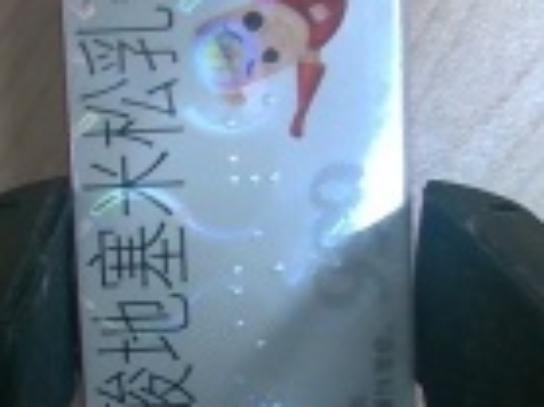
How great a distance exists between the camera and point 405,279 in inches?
3.63

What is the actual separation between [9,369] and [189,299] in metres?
0.03

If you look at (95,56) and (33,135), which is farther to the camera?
(33,135)

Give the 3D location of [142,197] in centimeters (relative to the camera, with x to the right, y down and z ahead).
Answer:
(-1.5, -0.1, 9.5)

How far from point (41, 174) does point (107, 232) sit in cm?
3.6

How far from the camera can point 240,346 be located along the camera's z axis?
100mm

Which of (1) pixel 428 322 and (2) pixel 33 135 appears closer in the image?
(1) pixel 428 322

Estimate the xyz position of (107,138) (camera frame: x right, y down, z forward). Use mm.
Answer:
(-19, -7, 96)

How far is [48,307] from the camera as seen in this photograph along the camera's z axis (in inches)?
3.06

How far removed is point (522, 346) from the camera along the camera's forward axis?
0.08 meters

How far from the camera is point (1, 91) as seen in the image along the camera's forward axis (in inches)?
4.59

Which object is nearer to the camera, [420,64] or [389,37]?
[389,37]

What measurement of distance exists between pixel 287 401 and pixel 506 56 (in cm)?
6.0

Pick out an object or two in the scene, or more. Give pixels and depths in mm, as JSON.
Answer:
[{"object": "red carton", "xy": [236, 225], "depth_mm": 99}]

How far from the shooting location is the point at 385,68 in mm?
100

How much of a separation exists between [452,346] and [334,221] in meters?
0.02

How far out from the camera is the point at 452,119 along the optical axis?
4.96 inches

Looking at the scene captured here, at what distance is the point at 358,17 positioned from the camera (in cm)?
10.0
